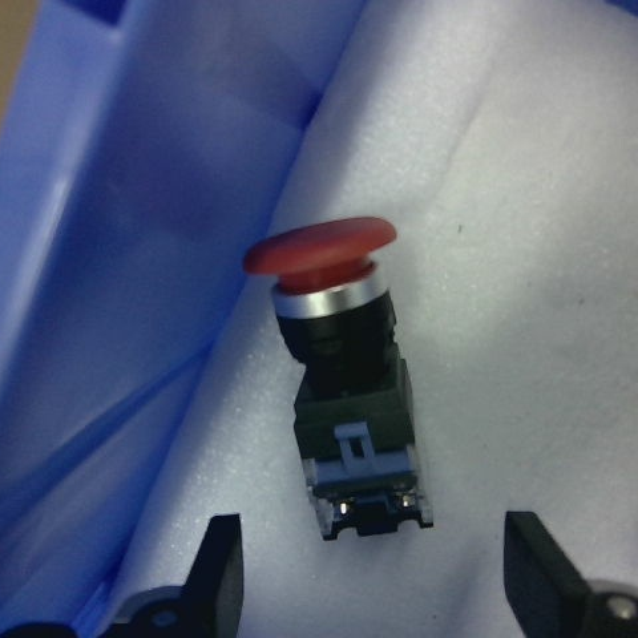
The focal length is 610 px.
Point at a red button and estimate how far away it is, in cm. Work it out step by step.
Position in the image: (314, 258)
Opposite edges: (249, 273), (393, 240)
Size in the image = √((393 − 249)² + (273 − 240)²) = 148 px
Real size ≈ 3.5 cm
Depth = focal length × real size / size in the image = 610 × 3.5 / 148 = 14.4 cm
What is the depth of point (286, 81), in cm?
13.2
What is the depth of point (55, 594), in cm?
15.8
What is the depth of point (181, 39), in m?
0.08
